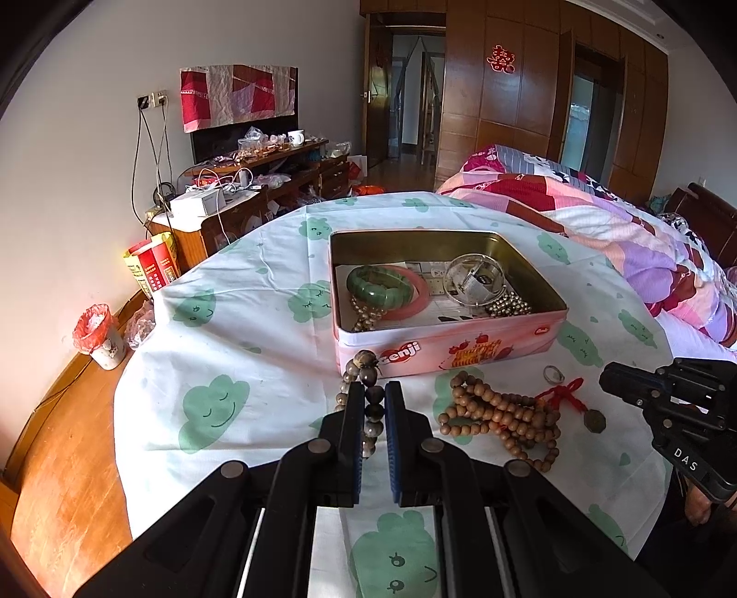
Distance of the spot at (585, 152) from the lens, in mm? 2389 mm from the camera.
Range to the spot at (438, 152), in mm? It's roughly 2749 mm from the lens.
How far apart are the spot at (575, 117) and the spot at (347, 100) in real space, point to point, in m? 2.865 m or so.
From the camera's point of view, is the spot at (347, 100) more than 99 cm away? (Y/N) Y
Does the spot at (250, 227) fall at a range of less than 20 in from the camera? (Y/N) N
